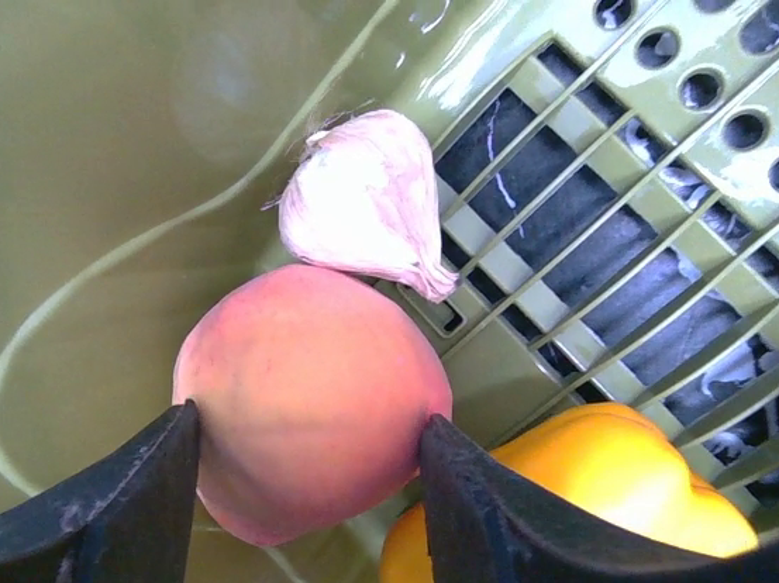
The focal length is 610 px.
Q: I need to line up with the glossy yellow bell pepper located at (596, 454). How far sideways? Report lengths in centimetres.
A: right: 6.4cm
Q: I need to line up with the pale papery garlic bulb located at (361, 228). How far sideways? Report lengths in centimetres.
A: right: 1.2cm
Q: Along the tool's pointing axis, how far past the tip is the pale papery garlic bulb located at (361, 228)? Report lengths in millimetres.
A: 38mm
